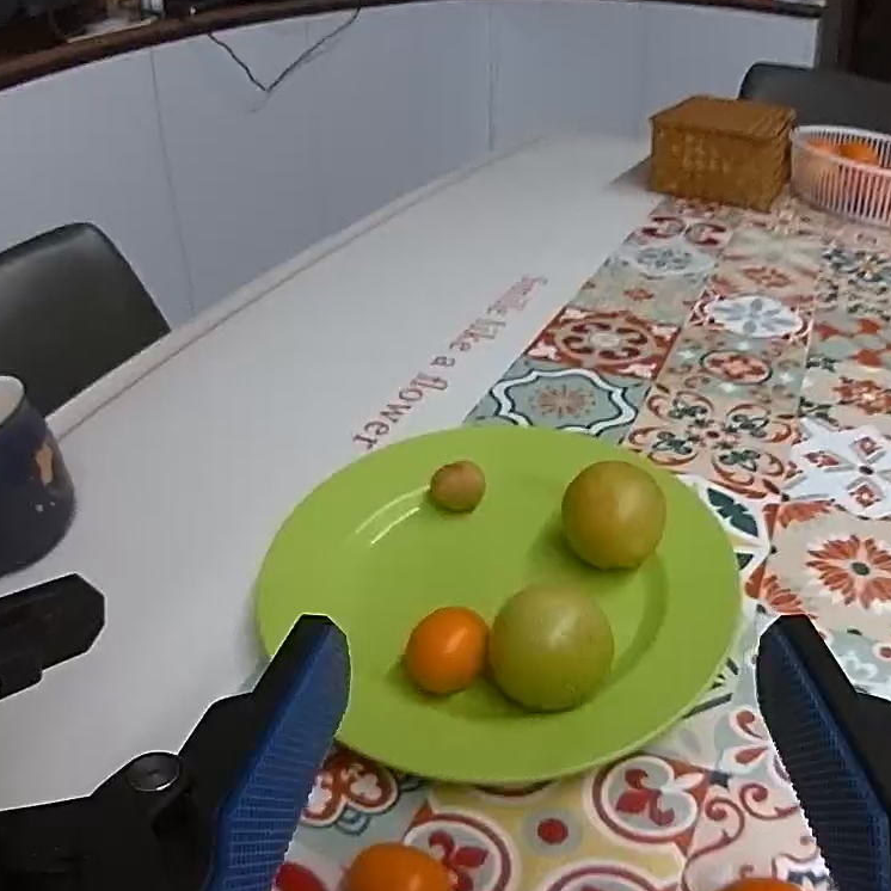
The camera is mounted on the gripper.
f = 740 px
Measured lengthwise in real life, which is shorter, the plate at pixel (x=366, y=554) or the large green fruit at pixel (x=552, y=646)?

The large green fruit

With an aperture of 0.029 metres, is the gripper too narrow for the round brown fruit at pixel (x=612, y=507)?

Yes

Considering the location of the round brown fruit at pixel (x=612, y=507), what displacement along the camera's left/right, up/down and forward/back would the plate at pixel (x=366, y=554) need to reach it?

Right 0.117 metres, then up 0.027 metres, then back 0.025 metres

To reach the large green fruit at pixel (x=552, y=646), which way would the plate at pixel (x=366, y=554) need to slide across the image, right or left?

Right

To be placed on the large green fruit at pixel (x=552, y=646), does the round brown fruit at pixel (x=612, y=507) have to go down or up in the frame?

Down

